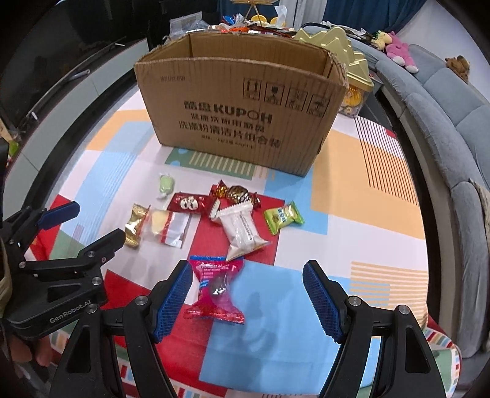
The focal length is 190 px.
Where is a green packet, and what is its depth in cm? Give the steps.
Location: (283, 217)
Edges: (266, 223), (298, 211)
Span in the image = sqrt((298 - 266)^2 + (223 - 211)^2) = 34 px
Physical span: about 4.1 cm
Depth = focal length * physical span / span in the image = 190 * 4.1 / 34 = 22.9 cm
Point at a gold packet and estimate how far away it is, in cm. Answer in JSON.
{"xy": [136, 225], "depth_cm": 20.4}
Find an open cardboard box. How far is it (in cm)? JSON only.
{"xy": [242, 113], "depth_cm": 18.1}
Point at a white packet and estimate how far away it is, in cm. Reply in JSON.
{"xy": [243, 234], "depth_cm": 18.6}
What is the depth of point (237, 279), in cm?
19.5
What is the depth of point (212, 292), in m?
0.158
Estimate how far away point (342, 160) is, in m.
0.280
